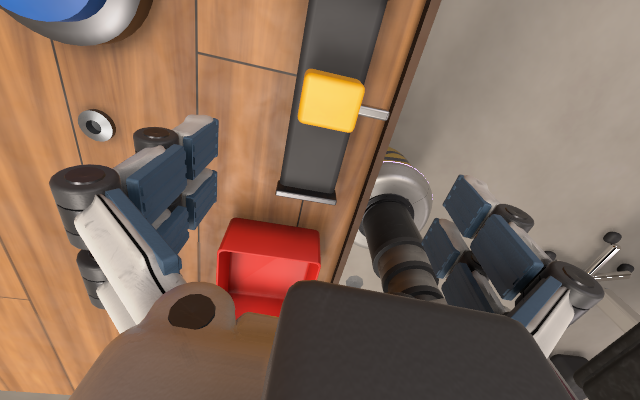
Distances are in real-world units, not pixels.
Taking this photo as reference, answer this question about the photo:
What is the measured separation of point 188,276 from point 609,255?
6.873 feet

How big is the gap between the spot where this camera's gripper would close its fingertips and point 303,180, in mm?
193

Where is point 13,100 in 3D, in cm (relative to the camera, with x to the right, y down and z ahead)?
(-33.8, -11.0, 30.9)

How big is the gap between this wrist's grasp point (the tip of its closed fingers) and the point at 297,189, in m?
0.196

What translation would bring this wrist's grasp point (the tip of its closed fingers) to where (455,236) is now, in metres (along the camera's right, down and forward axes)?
(0.063, 0.025, -0.006)

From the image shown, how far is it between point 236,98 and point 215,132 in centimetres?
20.7

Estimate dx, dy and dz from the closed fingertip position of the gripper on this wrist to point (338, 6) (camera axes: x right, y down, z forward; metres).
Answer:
(0.010, -0.165, 0.099)

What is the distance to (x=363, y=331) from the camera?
0.096 feet

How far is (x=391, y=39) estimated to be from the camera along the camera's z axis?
11.33 inches

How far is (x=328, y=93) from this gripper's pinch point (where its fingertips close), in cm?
12.8

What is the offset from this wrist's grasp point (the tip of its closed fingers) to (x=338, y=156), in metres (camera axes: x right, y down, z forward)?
(0.015, -0.044, 0.175)

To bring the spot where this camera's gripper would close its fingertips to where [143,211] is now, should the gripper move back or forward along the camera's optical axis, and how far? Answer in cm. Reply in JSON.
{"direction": "back", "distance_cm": 6.3}

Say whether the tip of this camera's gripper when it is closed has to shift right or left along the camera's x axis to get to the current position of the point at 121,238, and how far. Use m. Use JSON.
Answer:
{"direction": "left", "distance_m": 0.052}

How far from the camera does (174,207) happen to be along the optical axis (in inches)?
4.63

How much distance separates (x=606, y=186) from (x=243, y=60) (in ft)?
6.113

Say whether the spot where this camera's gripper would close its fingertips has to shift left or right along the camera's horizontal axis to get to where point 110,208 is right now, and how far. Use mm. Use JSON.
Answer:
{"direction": "left", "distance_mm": 58}

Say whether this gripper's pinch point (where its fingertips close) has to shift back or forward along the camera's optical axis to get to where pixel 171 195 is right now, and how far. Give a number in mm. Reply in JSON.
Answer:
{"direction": "back", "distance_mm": 49}

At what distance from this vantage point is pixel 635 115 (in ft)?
3.957

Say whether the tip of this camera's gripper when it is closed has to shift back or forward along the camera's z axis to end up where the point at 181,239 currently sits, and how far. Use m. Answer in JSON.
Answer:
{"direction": "back", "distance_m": 0.029}

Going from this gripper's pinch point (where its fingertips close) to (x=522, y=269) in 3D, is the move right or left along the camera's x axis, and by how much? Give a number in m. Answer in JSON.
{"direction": "right", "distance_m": 0.061}
